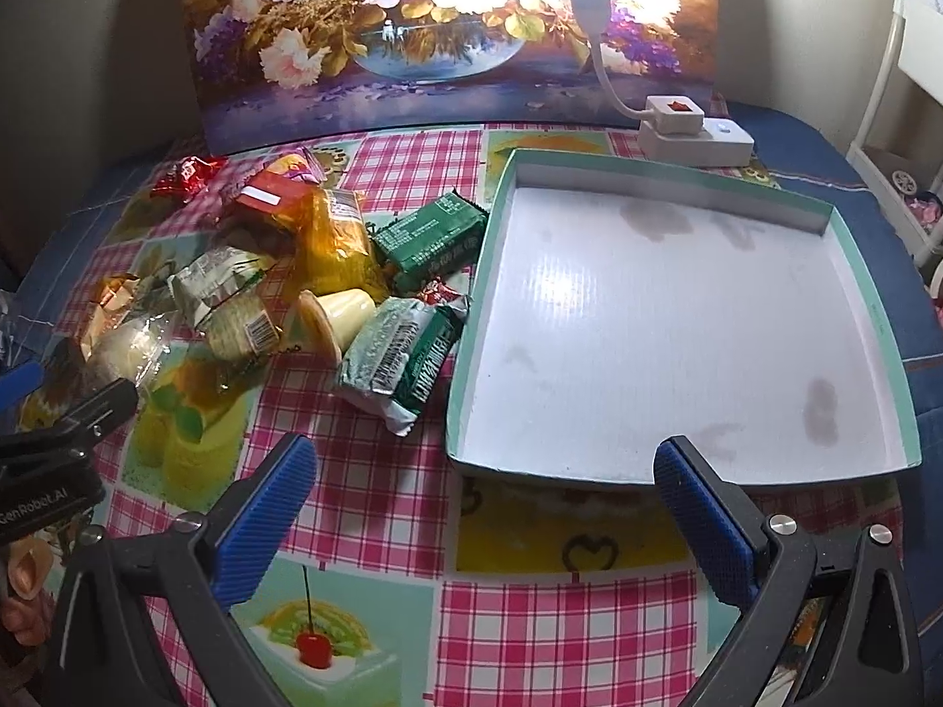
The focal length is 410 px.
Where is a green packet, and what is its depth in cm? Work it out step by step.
Location: (432, 242)
Edge pixels: (383, 267), (486, 214)
Apparent size = √((486 − 383)² + (267 − 214)²) = 116 px
True size ≈ 7.6 cm
Depth = focal length × true size ÷ apparent size = 410 × 7.6 ÷ 116 = 26.9 cm
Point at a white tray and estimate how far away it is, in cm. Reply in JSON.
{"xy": [649, 302], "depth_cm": 24.0}
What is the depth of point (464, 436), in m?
0.200
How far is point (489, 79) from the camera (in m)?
0.351
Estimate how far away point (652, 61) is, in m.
0.316
